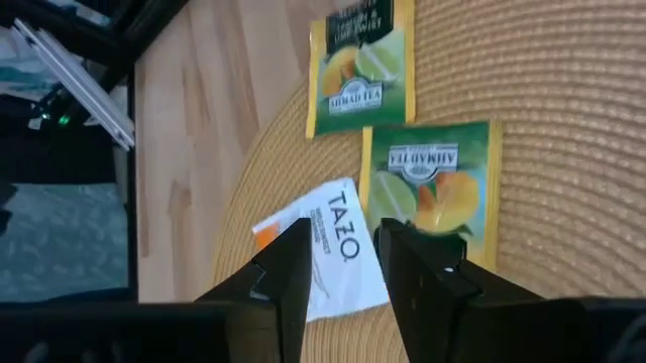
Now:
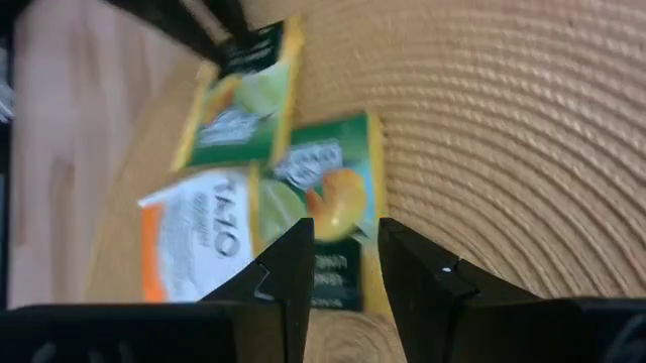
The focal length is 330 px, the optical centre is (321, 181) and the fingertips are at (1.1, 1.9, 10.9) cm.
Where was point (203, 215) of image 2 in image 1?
[321, 226]
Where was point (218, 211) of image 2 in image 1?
[337, 220]
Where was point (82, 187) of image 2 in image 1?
[198, 210]
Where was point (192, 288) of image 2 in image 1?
[321, 296]
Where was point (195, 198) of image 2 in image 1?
[311, 213]
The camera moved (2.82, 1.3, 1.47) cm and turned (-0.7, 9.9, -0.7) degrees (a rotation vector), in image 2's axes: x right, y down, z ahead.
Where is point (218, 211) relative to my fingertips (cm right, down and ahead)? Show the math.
In image 1: (337, 220)
Lens distortion: small
With the camera's turn undone = (337, 220) rotated by (0.7, -9.9, 0.7) degrees = (279, 216)
Shift in x = 279 - 218 = 61 px
Pixels from centre = 279 - 321 = -42 px
Depth = (focal length * move right - pixels from centre * move ahead) / shift = (330 * 2.82 - (-42) * 1.47) / 61 = (930.6 - (-61.74)) / 61 = 992.34 / 61 = 16.3 cm
Right of the camera = (x - centre x) * depth / focal length = (218 - 321) * 16.3 / 330 = -5.1 cm
Down from the camera = (y - centre y) * depth / focal length = (211 - 181) * 16.3 / 330 = 1.5 cm
From the fingertips = (right, down, depth) - fingertips = (-5.1, 1.5, 16.3) - (1.1, 1.9, 10.9) = (-6.2, -0.4, 5.4) cm
If I closed now, would that point be between the fingertips? no
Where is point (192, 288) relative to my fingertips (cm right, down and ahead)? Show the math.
In image 1: (321, 296)
Lens distortion: small
With the camera's turn undone = (321, 296) rotated by (0.7, -9.9, 0.7) degrees = (262, 293)
Shift in x = 262 - 192 = 70 px
Pixels from centre = 262 - 321 = -59 px
Depth = (focal length * move right - pixels from centre * move ahead) / shift = (330 * 2.82 - (-59) * 1.47) / 70 = (930.6 - (-86.73)) / 70 = 1017.33 / 70 = 14.5 cm
Right of the camera = (x - centre x) * depth / focal length = (192 - 321) * 14.5 / 330 = -5.7 cm
Down from the camera = (y - centre y) * depth / focal length = (288 - 181) * 14.5 / 330 = 4.7 cm
From the fingertips = (right, down, depth) - fingertips = (-5.7, 4.7, 14.5) - (1.1, 1.9, 10.9) = (-6.8, 2.8, 3.6) cm
If I closed now, would that point be between the fingertips? no
